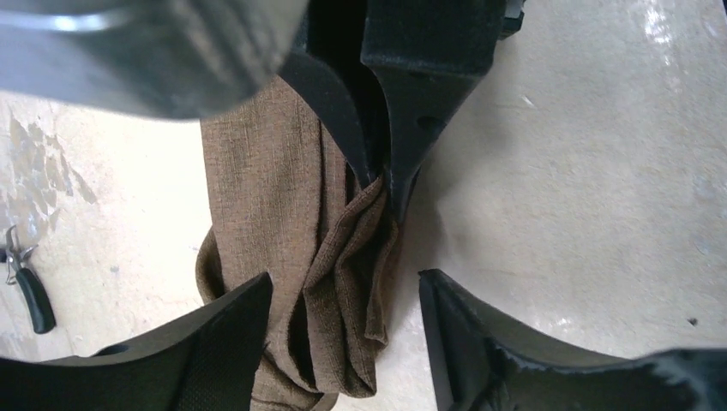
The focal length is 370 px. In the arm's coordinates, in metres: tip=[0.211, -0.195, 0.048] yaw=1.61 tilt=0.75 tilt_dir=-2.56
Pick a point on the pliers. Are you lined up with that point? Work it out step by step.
Pliers: pixel (14, 256)
Going straight down, the gripper lands at: (349, 271)
Error right in the image: about -0.340 m
Error up in the image: about -0.053 m, after correcting for the viewing angle (in raw pixels, the point is above the landing spot)
Image right, in the arm's axes = (cos(yaw), sin(yaw)) = (cos(1.61), sin(1.61)) = (-0.039, 0.999)
Image up, in the arm's axes = (-sin(yaw), cos(yaw)) = (-0.999, -0.039)
Move = error right * image right + error up * image up = -0.340 * (-0.039, 0.999) + (-0.053) * (-0.999, -0.039) = (0.066, -0.338) m
Goal = tip + move = (0.211, -0.195) + (0.066, -0.338) = (0.277, -0.533) m
Length of the move = sqrt(0.066^2 + (-0.338)^2) = 0.344 m
Lined up (within 0.02 m)? 0.344 >= 0.02, so no
